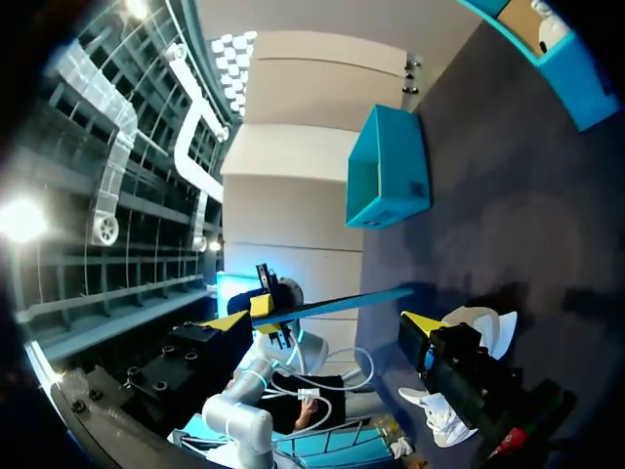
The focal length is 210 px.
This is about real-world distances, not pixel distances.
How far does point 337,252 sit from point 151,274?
5.231 m

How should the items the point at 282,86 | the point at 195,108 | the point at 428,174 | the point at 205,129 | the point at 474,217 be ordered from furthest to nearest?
the point at 205,129, the point at 195,108, the point at 282,86, the point at 428,174, the point at 474,217

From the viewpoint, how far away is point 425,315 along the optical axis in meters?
0.442

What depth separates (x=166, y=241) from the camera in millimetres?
4540

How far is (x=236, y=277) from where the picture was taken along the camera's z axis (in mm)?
1661

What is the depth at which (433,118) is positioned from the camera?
0.421 meters

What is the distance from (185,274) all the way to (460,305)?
7.125 metres

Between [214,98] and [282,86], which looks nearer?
[282,86]

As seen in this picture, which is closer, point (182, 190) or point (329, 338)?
point (329, 338)

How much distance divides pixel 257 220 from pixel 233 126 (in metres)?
5.279

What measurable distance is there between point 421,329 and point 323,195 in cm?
179.9

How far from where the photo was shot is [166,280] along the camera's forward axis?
180.48 inches

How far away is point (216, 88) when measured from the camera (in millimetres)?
3987

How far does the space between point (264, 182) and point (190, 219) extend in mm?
5014

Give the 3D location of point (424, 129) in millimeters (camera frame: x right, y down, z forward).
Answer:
(276, -312, 469)

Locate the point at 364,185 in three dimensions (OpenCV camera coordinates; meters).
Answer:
(0.162, -0.231, 0.829)

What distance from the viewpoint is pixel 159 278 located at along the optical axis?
4.344 meters

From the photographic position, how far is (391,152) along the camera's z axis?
45.9 centimetres

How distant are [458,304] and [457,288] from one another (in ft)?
0.105

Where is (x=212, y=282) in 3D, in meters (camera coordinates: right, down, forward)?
(-3.764, 1.404, 5.978)

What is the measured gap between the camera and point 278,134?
1896 mm

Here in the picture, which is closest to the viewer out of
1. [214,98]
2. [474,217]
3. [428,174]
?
[474,217]

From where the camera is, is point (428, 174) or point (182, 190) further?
point (182, 190)
